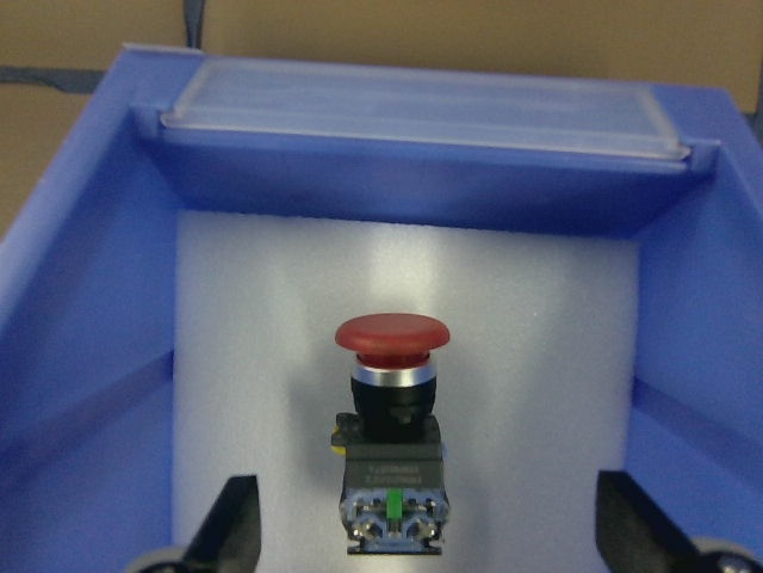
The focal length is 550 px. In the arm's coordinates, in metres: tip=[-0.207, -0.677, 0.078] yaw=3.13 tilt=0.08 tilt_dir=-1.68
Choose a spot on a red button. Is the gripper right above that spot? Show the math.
Red button: pixel (391, 338)
Going straight down, the gripper lands at: (419, 460)
Offset right in the image ≈ -0.008 m
Offset up in the image ≈ 0.040 m
Image right, in the arm's axes = (cos(yaw), sin(yaw)) = (cos(3.13), sin(3.13)) = (-1.000, 0.012)
Image up, in the arm's axes = (-sin(yaw), cos(yaw)) = (-0.012, -1.000)
Move = offset right × image right + offset up × image up = -0.008 × (-1.000, 0.012) + 0.040 × (-0.012, -1.000) = (0.008, -0.040) m
New position = tip + move = (-0.207, -0.677) + (0.008, -0.040) = (-0.199, -0.717) m
Length of the move = √(0.008² + (-0.040)²) = 0.041 m
Lined up (within 0.02 m)? 0.041 ≥ 0.02, so no
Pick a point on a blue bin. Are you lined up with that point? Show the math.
Blue bin: pixel (85, 358)
Going straight down, the gripper lands at: (419, 460)
Offset right in the image ≈ -0.090 m
Offset up in the image ≈ 0.041 m
Image right, in the arm's axes = (cos(yaw), sin(yaw)) = (cos(3.13), sin(3.13)) = (-1.000, 0.012)
Image up, in the arm's axes = (-sin(yaw), cos(yaw)) = (-0.012, -1.000)
Move = offset right × image right + offset up × image up = -0.090 × (-1.000, 0.012) + 0.041 × (-0.012, -1.000) = (0.090, -0.042) m
New position = tip + move = (-0.207, -0.677) + (0.090, -0.042) = (-0.117, -0.719) m
Length of the move = √(0.090² + (-0.042)²) = 0.099 m
Lined up (within 0.02 m)? 0.099 ≥ 0.02, so no
